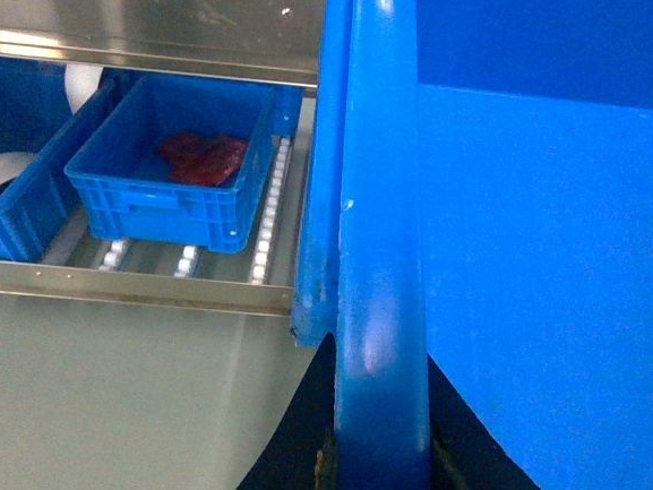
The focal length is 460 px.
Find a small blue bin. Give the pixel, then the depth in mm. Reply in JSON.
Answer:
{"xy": [174, 163], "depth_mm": 1030}

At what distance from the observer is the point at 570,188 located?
285 mm

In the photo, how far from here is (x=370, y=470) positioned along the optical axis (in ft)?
0.220

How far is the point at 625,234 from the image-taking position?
0.276m

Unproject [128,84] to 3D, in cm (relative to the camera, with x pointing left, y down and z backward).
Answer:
(44.8, -36.5, -103.2)

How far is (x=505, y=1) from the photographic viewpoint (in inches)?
10.72

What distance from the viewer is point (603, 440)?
0.732ft

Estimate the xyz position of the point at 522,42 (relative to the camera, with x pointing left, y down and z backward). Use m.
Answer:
(-0.124, -0.129, -0.285)

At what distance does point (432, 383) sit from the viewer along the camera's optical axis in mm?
79

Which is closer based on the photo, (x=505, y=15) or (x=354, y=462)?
(x=354, y=462)

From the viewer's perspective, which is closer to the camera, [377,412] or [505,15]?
[377,412]

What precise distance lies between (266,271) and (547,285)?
0.680 m

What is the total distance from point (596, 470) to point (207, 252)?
803mm

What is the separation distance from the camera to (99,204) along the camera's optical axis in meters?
0.833

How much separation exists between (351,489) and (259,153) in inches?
36.37

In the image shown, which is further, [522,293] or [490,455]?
[522,293]

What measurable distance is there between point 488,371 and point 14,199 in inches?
33.39

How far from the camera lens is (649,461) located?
226 mm
